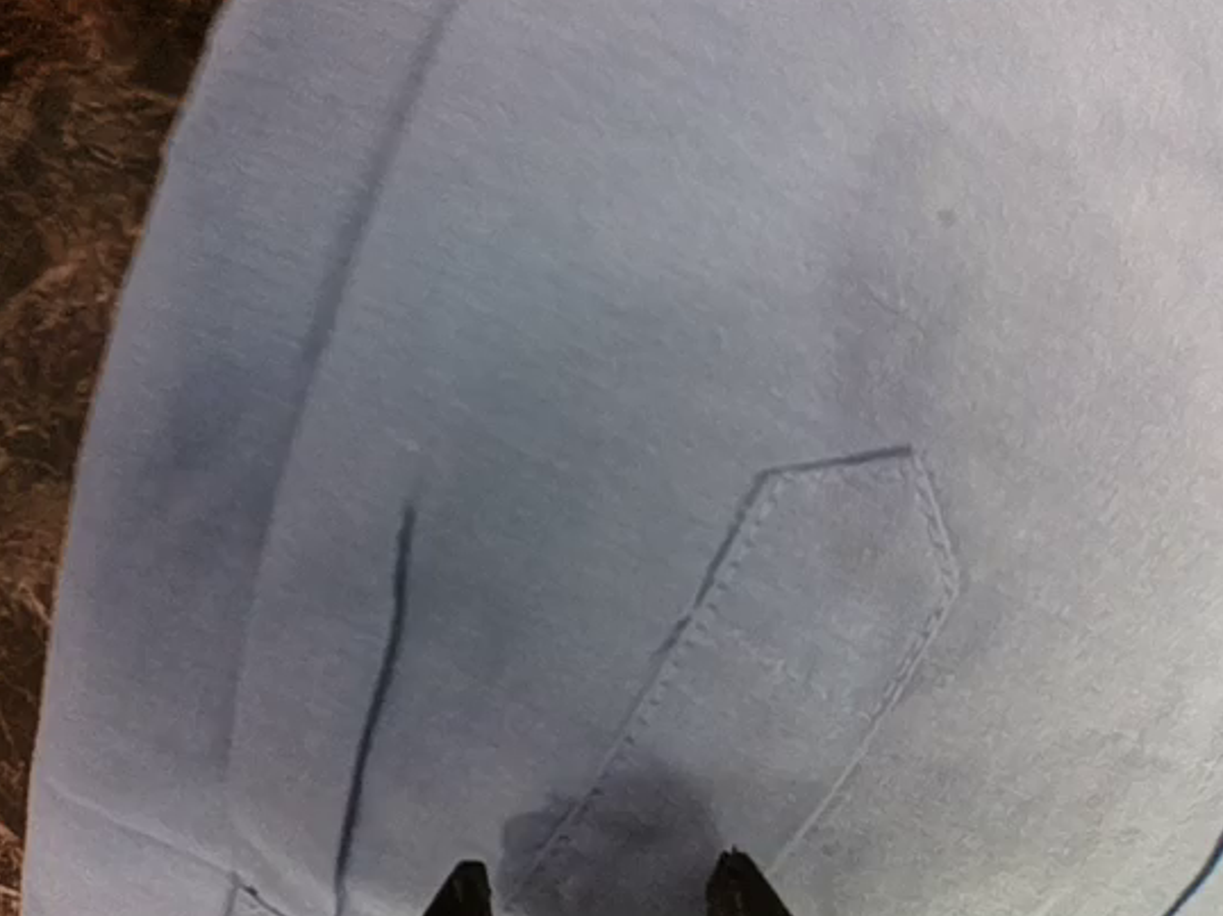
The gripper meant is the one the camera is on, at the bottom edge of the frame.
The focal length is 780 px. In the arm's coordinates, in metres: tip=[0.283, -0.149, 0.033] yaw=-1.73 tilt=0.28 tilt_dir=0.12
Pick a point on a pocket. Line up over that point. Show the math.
Pocket: pixel (828, 587)
Where the gripper would land: (609, 842)
Error right in the picture: about 0.028 m
Error up in the picture: about 0.039 m
Picture right, in the arm's axes = (cos(yaw), sin(yaw)) = (cos(-1.73), sin(-1.73)) = (-0.159, -0.987)
Picture up, in the arm's axes = (-sin(yaw), cos(yaw)) = (0.987, -0.159)
Move = error right * picture right + error up * picture up = 0.028 * (-0.159, -0.987) + 0.039 * (0.987, -0.159) = (0.034, -0.034) m
Target = tip + move = (0.283, -0.149) + (0.034, -0.034) = (0.317, -0.183) m
Length of the move = sqrt(0.034^2 + (-0.034)^2) = 0.048 m
Lined up already (within 0.02 m)? 0.048 >= 0.02, so no
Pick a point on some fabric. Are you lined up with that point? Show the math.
Fabric: pixel (719, 389)
Where the gripper would land: (609, 842)
Error right in the picture: about 0.014 m
Error up in the picture: about 0.063 m
Picture right, in the arm's axes = (cos(yaw), sin(yaw)) = (cos(-1.73), sin(-1.73)) = (-0.159, -0.987)
Picture up, in the arm's axes = (-sin(yaw), cos(yaw)) = (0.987, -0.159)
Move = error right * picture right + error up * picture up = 0.014 * (-0.159, -0.987) + 0.063 * (0.987, -0.159) = (0.060, -0.024) m
Target = tip + move = (0.283, -0.149) + (0.060, -0.024) = (0.343, -0.173) m
Length of the move = sqrt(0.060^2 + (-0.024)^2) = 0.065 m
Lined up (within 0.02 m)? 0.065 >= 0.02, so no
